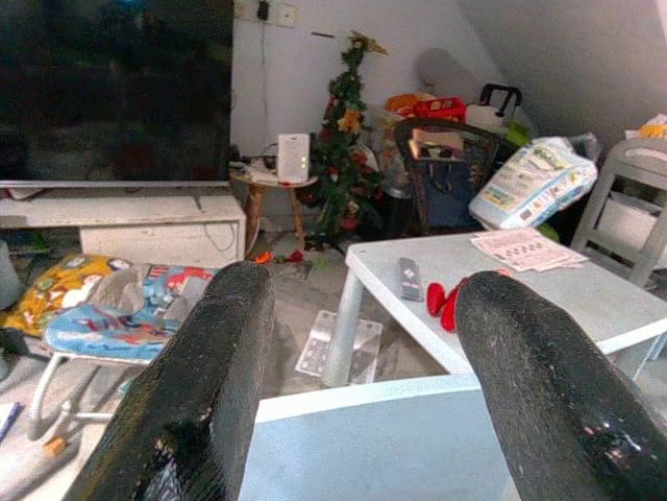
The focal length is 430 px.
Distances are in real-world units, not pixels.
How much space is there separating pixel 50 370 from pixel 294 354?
0.607 m

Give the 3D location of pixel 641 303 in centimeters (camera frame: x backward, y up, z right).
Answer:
(-103.3, -13.2, 74.9)

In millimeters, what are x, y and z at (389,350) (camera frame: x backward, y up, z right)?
(-1321, -314, 161)

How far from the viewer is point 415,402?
0.396 meters

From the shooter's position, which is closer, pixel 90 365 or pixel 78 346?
pixel 78 346

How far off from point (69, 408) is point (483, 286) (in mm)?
1124

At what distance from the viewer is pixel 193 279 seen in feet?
3.938

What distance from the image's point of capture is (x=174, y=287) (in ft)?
3.864

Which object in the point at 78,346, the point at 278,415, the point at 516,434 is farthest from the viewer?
the point at 78,346

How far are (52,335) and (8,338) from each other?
42.7cm

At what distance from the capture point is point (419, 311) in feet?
2.728

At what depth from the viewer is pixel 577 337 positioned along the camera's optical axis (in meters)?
0.069

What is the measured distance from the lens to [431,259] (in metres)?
1.045

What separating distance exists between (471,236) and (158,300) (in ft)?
2.939

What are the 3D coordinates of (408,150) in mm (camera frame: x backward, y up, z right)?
(-1430, 335, 238)

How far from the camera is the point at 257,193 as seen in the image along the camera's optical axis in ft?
5.204

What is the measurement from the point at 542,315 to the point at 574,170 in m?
1.528

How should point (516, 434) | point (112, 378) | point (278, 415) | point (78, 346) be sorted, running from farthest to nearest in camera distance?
1. point (112, 378)
2. point (78, 346)
3. point (278, 415)
4. point (516, 434)

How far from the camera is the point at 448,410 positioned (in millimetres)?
414

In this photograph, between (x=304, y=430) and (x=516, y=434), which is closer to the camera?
(x=516, y=434)

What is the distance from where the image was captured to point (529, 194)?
1.388 m

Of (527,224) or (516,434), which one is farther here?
(527,224)

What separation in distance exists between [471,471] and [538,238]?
0.983m
